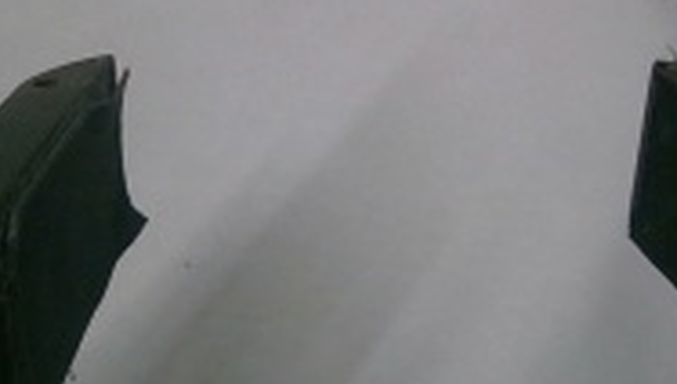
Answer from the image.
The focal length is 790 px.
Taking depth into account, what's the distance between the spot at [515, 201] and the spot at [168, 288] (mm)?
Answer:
It comes to 65 mm.
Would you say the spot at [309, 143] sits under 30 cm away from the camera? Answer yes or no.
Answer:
Yes.
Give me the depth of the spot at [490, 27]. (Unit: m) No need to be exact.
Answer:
Roughly 0.16 m.
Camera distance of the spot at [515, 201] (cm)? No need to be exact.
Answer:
The camera is 15 cm from the spot at [515, 201].
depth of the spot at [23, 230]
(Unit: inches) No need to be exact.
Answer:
It's about 3 in away.
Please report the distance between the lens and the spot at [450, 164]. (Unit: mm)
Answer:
Roughly 150 mm.
